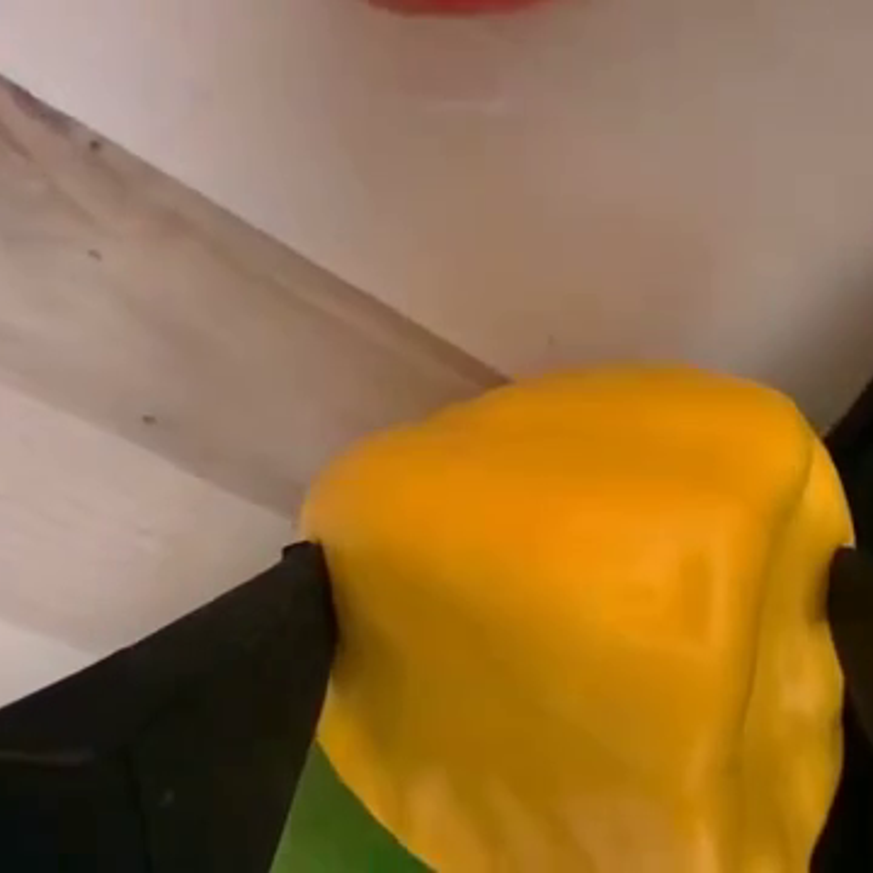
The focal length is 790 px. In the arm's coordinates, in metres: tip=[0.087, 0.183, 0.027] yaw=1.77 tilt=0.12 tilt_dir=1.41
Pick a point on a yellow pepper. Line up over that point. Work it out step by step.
Yellow pepper: at (580, 534)
Where the gripper would land: (599, 575)
Gap right in the image ≈ -0.005 m
Gap up in the image ≈ 0.013 m
Image right, in the arm's axes = (cos(yaw), sin(yaw)) = (cos(1.77), sin(1.77)) = (-0.198, 0.980)
Image up, in the arm's axes = (-sin(yaw), cos(yaw)) = (-0.980, -0.198)
Move = gap right × image right + gap up × image up = -0.005 × (-0.198, 0.980) + 0.013 × (-0.980, -0.198) = (-0.012, -0.007) m
Target = tip + move = (0.087, 0.183) + (-0.012, -0.007) = (0.075, 0.176) m
Distance to move = √((-0.012)² + (-0.007)²) = 0.014 m
Lined up to begin with (within 0.02 m)? 0.014 < 0.02, so yes
